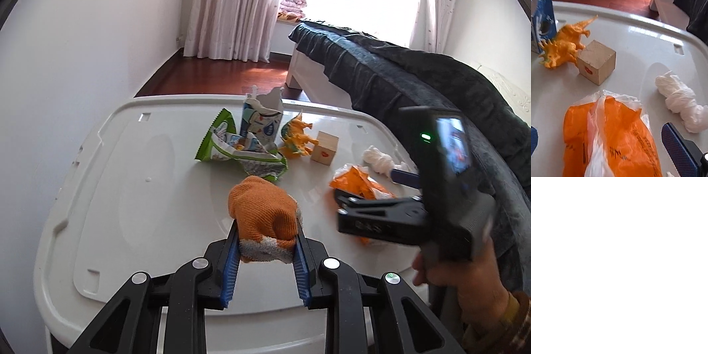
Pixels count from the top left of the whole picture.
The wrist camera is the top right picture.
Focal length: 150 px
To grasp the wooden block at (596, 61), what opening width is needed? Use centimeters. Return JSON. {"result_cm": 4.9}
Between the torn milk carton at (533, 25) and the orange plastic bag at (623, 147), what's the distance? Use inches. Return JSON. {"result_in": 6.4}
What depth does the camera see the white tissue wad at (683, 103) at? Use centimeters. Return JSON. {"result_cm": 15.8}
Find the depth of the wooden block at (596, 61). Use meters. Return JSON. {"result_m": 0.170}
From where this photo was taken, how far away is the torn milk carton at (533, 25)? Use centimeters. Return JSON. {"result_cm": 16.3}
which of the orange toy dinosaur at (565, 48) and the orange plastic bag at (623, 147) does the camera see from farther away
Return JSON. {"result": "orange toy dinosaur"}
